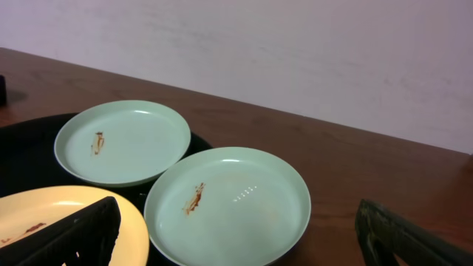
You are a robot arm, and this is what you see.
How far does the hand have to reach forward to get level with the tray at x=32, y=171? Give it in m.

Roughly 0.172 m

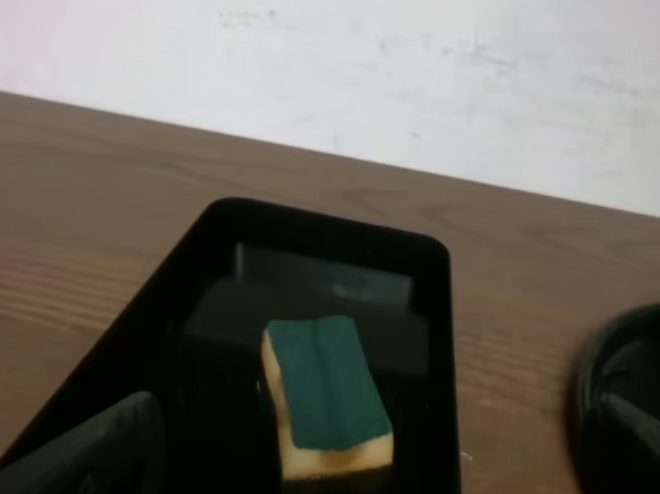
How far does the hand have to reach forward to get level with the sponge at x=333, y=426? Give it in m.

Roughly 0.119 m

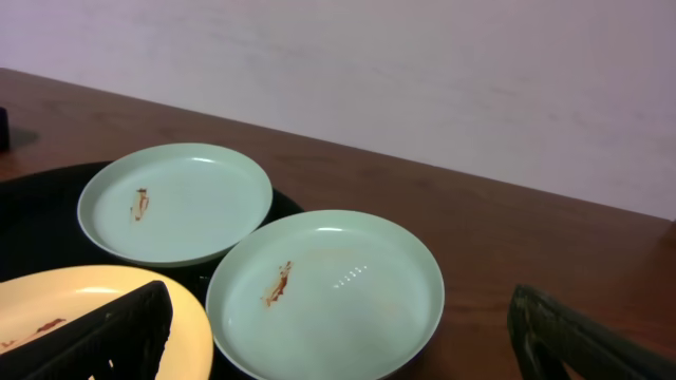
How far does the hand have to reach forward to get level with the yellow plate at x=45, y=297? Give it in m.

Roughly 0.115 m

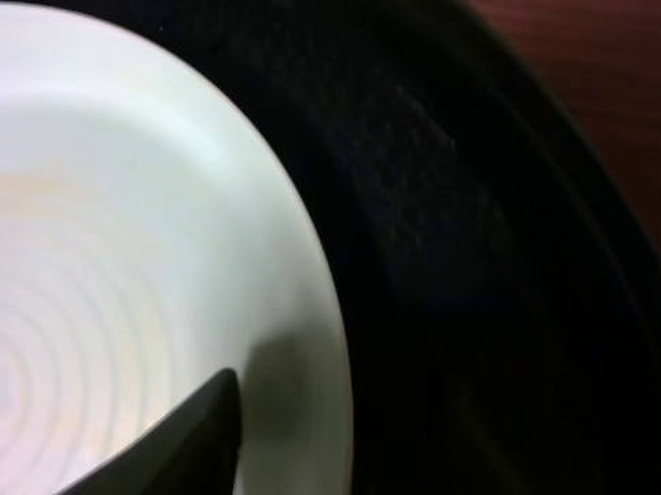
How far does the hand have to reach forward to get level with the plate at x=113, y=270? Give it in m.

Roughly 0.023 m

